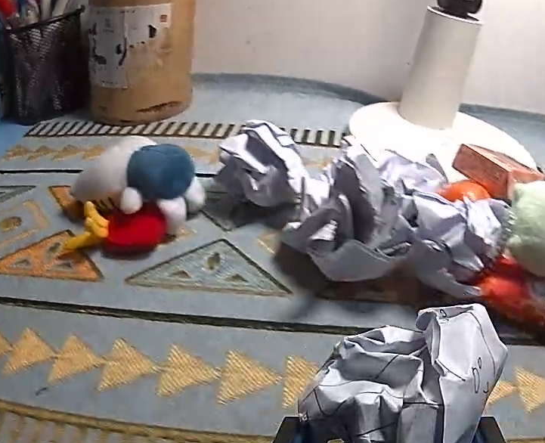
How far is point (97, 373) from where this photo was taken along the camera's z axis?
0.611 feet

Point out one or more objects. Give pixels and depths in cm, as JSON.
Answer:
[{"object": "pen cup", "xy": [142, 48], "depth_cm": 35.1}, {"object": "crumpled paper ball", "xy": [403, 433], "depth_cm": 8.5}, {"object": "patterned mat", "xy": [13, 410], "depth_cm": 16.8}]

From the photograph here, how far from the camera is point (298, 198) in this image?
271 mm

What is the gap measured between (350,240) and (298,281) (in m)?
0.04

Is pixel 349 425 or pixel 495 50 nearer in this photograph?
pixel 349 425

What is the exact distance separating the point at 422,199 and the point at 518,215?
0.05 m

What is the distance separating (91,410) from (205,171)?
0.19 metres

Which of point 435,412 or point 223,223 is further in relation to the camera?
point 223,223

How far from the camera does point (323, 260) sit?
0.21 m

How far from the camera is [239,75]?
45.2 cm

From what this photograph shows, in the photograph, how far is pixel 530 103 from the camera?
419 mm

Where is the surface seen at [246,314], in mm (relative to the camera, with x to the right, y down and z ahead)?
(-13, 43, 217)

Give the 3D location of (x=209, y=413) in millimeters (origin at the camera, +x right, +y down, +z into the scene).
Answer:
(-28, 74, 172)

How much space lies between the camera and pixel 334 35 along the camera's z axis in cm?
41.8

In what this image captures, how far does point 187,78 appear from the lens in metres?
0.40

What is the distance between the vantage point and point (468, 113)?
434 millimetres

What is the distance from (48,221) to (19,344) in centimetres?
9.9

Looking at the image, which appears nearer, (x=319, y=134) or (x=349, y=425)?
(x=349, y=425)
